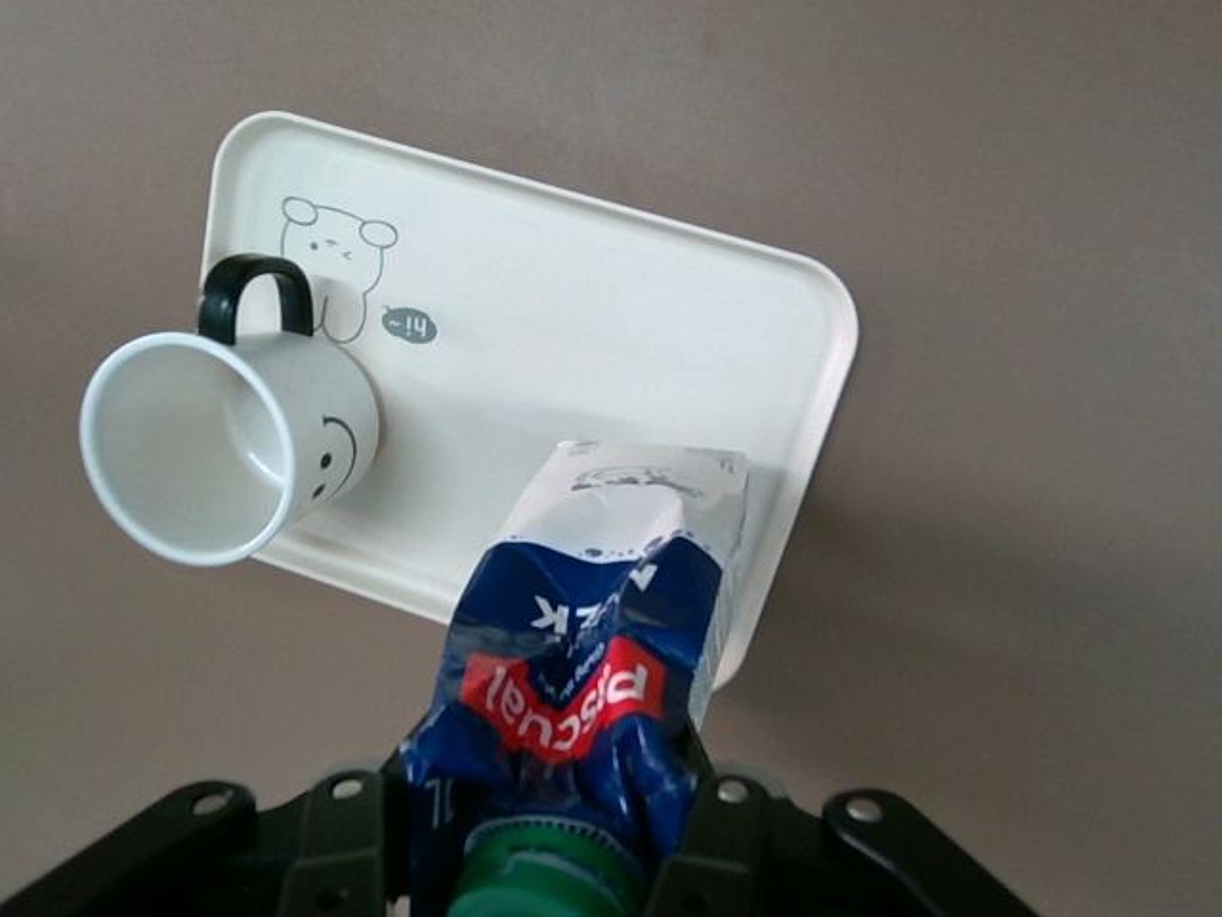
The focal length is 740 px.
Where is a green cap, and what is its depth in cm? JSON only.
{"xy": [531, 864], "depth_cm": 10.9}
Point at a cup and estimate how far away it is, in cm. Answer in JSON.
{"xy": [218, 438], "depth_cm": 36.7}
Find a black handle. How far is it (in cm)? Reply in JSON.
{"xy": [231, 272], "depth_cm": 29.4}
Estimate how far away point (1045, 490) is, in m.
0.33
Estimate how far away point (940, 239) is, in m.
0.32
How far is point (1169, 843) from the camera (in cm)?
36.2
